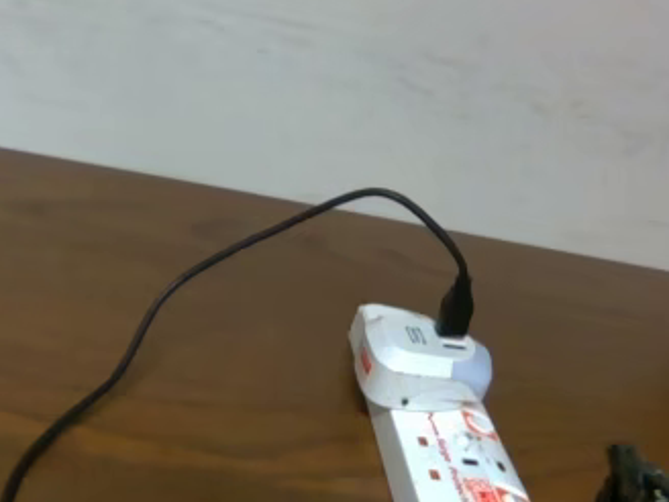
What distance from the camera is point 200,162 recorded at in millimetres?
600

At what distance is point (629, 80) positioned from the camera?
2.037ft

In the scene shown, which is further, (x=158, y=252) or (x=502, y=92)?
(x=502, y=92)

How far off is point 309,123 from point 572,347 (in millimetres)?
285

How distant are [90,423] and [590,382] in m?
0.34

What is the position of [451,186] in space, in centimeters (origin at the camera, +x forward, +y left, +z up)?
(64.5, -10.7, 6.0)

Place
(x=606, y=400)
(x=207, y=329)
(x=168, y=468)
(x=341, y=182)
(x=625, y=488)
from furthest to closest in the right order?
(x=341, y=182) → (x=606, y=400) → (x=207, y=329) → (x=168, y=468) → (x=625, y=488)

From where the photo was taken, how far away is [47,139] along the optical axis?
0.57 m

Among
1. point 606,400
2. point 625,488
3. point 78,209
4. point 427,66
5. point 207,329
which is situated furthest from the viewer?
point 427,66

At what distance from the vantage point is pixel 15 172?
0.53 meters

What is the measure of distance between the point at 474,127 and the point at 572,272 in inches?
6.39

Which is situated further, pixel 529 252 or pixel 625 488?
pixel 529 252

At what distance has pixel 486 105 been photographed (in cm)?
61.4

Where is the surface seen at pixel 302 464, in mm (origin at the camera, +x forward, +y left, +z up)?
(331, 16, -108)

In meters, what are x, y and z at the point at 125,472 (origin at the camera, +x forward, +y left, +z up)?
(0.294, 0.097, -0.103)

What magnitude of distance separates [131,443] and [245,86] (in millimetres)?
355

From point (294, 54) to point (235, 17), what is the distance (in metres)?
0.06

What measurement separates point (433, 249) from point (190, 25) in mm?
282

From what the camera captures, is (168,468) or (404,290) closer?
(168,468)

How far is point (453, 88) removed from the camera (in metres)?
0.60

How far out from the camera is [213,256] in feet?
1.52

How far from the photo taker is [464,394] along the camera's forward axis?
0.35 meters

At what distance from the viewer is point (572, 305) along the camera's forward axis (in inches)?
22.73
